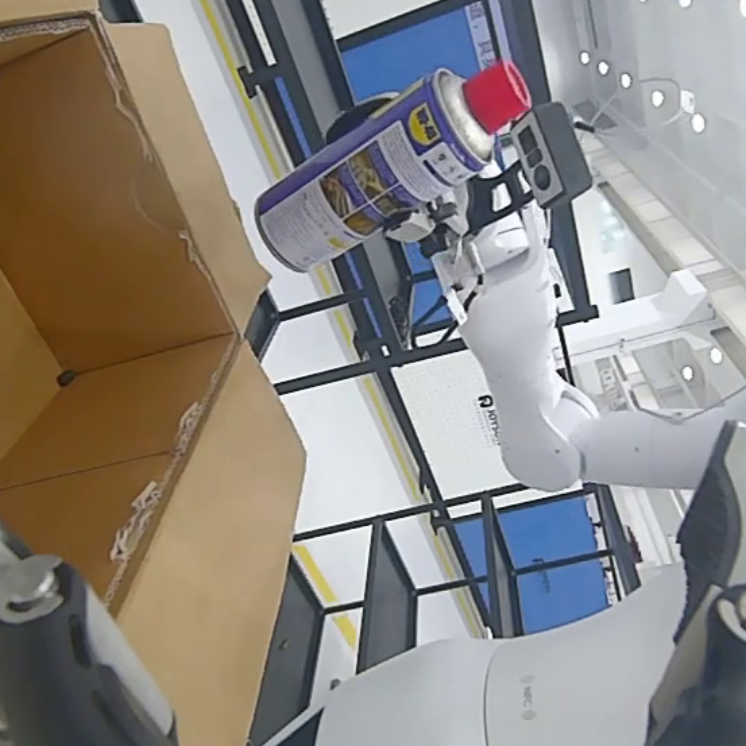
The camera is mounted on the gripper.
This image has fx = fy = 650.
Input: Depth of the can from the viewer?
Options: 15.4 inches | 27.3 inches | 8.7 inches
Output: 15.4 inches
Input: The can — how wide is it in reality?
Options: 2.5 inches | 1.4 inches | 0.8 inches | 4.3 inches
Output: 2.5 inches
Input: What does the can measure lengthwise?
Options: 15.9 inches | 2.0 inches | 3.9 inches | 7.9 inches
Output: 7.9 inches
